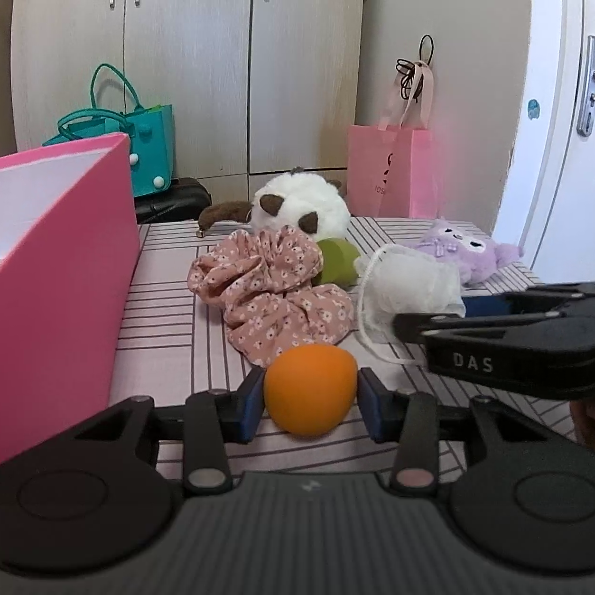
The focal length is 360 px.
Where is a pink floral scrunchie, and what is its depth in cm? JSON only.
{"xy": [272, 294], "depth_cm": 21.2}
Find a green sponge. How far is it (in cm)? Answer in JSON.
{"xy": [339, 268], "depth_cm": 25.6}
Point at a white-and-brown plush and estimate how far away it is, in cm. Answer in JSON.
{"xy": [301, 204], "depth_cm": 27.3}
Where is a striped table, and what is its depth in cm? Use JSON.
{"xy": [172, 342], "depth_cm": 21.5}
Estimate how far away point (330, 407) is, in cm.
13.6
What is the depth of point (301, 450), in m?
0.16
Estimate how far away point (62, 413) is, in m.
0.11
